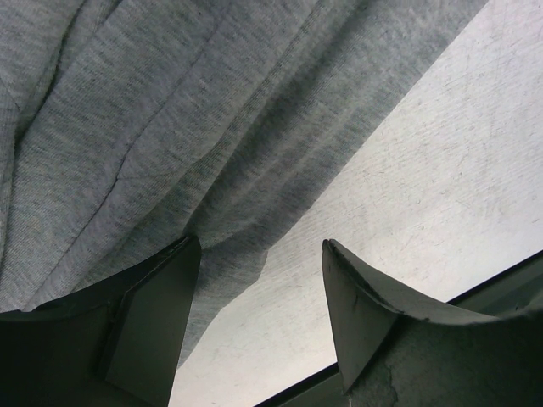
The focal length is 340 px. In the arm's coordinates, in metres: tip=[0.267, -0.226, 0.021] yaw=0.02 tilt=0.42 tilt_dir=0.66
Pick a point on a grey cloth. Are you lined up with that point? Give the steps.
Grey cloth: pixel (170, 127)
Spot straight below the gripper: (252, 233)
Error right in the picture ≈ -0.028 m
Error up in the picture ≈ 0.058 m
Picture right, in the arm's axes = (cos(yaw), sin(yaw)) = (cos(0.02), sin(0.02)) = (1.000, 0.020)
Picture up, in the arm's axes = (-sin(yaw), cos(yaw)) = (-0.020, 1.000)
Move = error right × picture right + error up × picture up = -0.028 × (1.000, 0.020) + 0.058 × (-0.020, 1.000) = (-0.029, 0.057) m
New position = tip + move = (0.267, -0.226) + (-0.029, 0.057) = (0.238, -0.169) m
Length of the move = √((-0.029)² + 0.057²) = 0.064 m
Lined up (within 0.02 m)? 0.064 ≥ 0.02, so no
